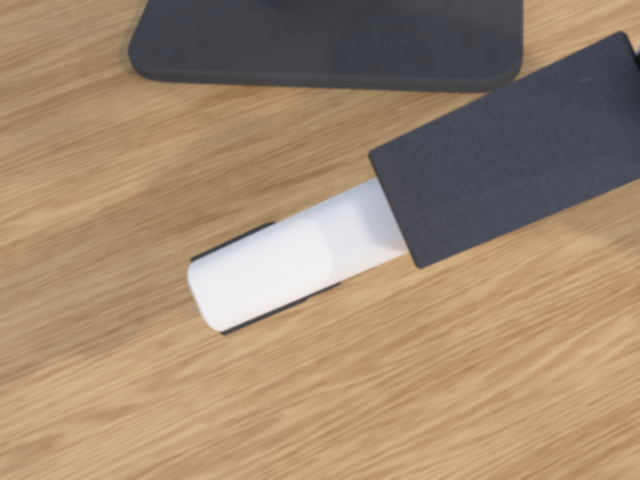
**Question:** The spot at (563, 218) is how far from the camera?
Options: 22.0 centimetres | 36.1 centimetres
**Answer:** 36.1 centimetres

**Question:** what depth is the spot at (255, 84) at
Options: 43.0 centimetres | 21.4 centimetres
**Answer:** 43.0 centimetres

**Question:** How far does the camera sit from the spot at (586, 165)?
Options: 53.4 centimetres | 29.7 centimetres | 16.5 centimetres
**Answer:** 16.5 centimetres

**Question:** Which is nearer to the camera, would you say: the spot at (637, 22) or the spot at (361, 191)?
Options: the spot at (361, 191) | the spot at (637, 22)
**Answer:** the spot at (361, 191)

